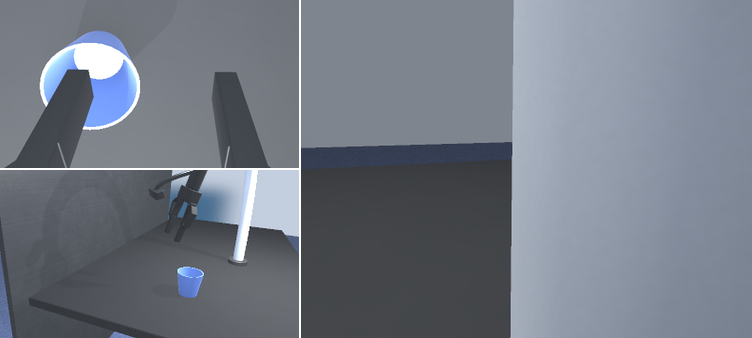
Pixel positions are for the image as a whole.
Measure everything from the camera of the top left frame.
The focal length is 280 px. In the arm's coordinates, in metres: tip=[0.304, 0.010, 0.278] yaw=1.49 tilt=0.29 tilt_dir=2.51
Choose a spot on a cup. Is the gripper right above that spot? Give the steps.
Cup: at (104, 76)
Where the gripper would land: (137, 5)
Offset right in the picture ≈ -0.042 m
Offset up in the picture ≈ -0.085 m
Picture right, in the arm's axes = (cos(yaw), sin(yaw)) = (cos(1.49), sin(1.49)) = (0.081, 0.997)
Picture up, in the arm's axes = (-sin(yaw), cos(yaw)) = (-0.997, 0.081)
Move = offset right · picture right + offset up · picture up = -0.042 · (0.081, 0.997) + (-0.085) · (-0.997, 0.081) = (0.081, -0.049) m
New position = tip + move = (0.304, 0.010) + (0.081, -0.049) = (0.385, -0.039) m
Length of the move = √(0.081² + (-0.049)²) = 0.095 m
Lined up (within 0.02 m)? 0.095 ≥ 0.02, so no
